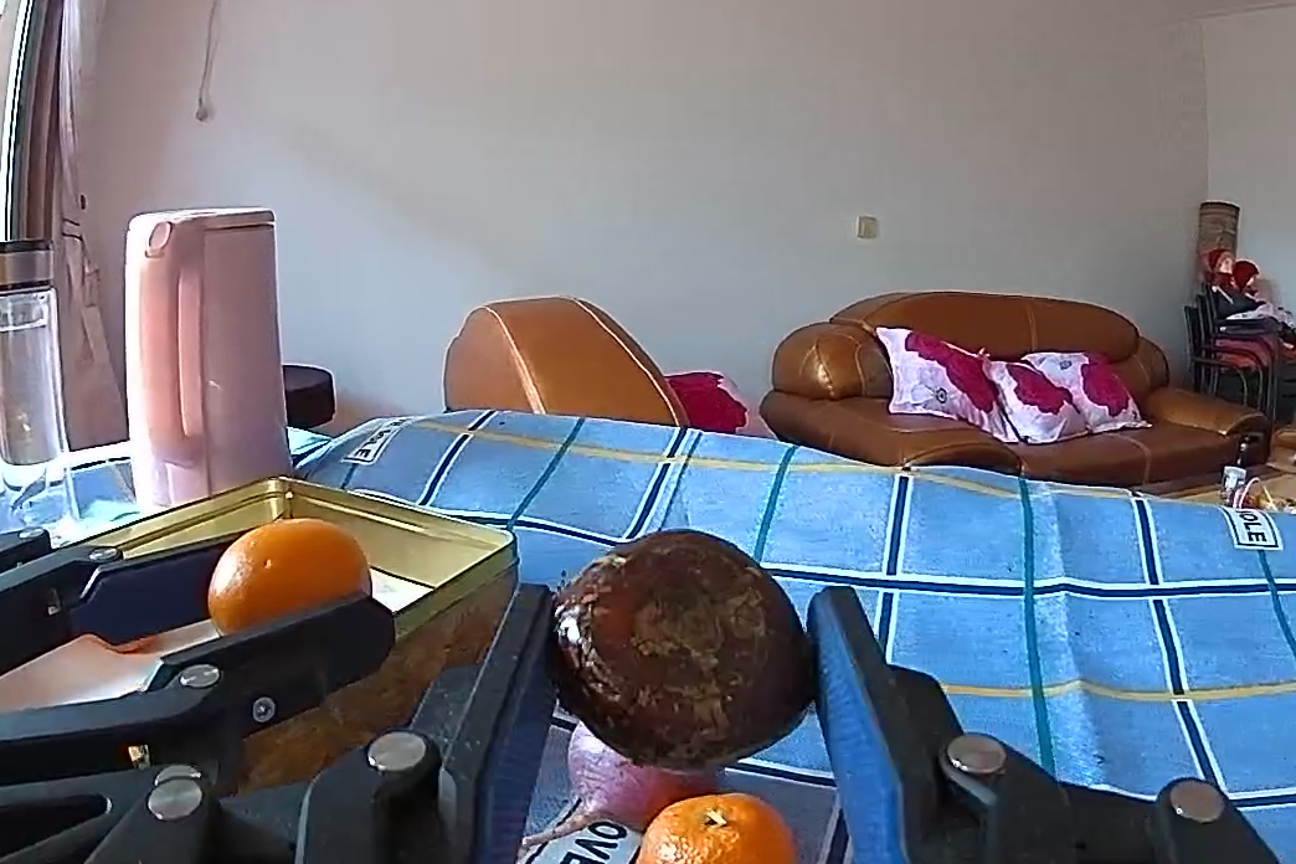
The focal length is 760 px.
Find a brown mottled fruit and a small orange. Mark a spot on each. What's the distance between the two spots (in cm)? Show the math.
Brown mottled fruit: at (680, 649), depth ≈ 10.5 cm
Small orange: at (715, 862), depth ≈ 18.1 cm
Offset across the image ≈ 8.9 cm
Depth offset = 18.1 - 10.5 = 7.6 cm
Straight-line distance = √(offset across the image² + depth offset²) = √(8.9² + 7.6²) = 11.7 cm
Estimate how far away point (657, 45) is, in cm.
253.7
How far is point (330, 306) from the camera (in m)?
2.372
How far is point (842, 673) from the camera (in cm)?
9.5
